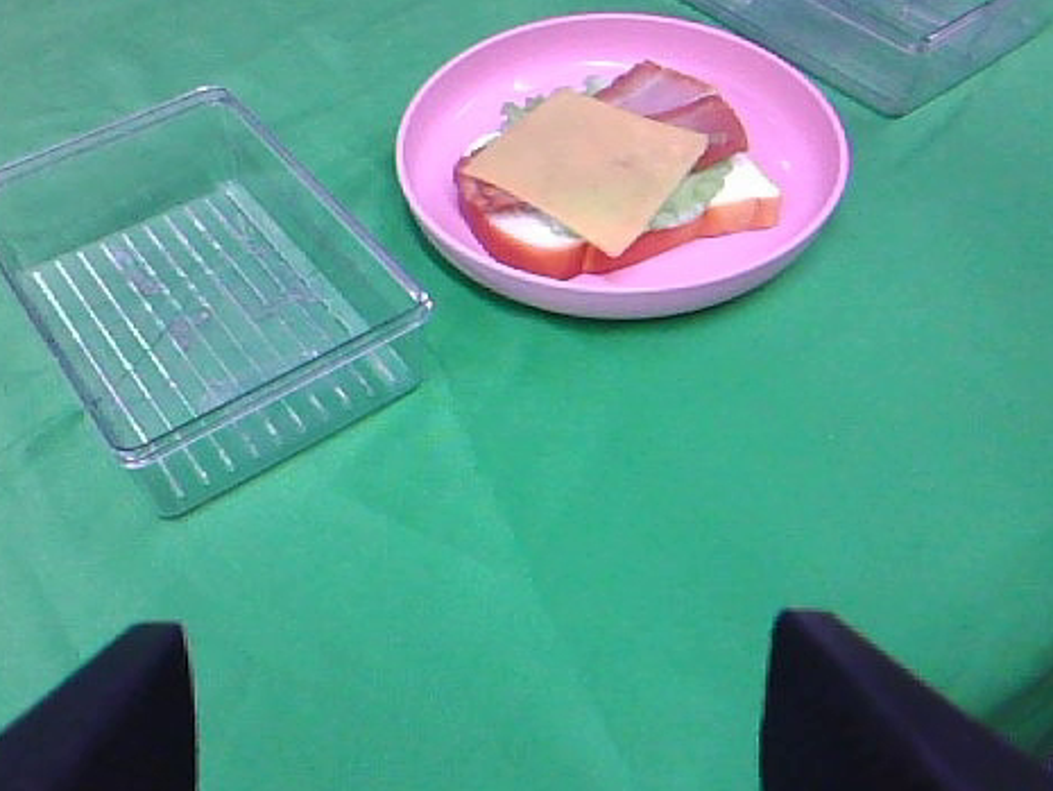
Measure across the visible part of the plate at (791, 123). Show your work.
Real size ≈ 20.7 cm
Edges: (397, 166), (848, 166)
Apparent size = 848 - 397 = 451 px
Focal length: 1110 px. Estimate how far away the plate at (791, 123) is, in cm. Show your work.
Depth = focal length · real size / apparent size = 1110 · 20.7 / 451 = 50.9 cm
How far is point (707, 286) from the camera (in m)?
0.473
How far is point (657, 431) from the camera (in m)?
0.453
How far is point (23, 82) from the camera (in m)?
0.633
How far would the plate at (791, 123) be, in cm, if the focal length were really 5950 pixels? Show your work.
Depth = focal length · real size / apparent size = 5950 · 20.7 / 451 = 273.1 cm
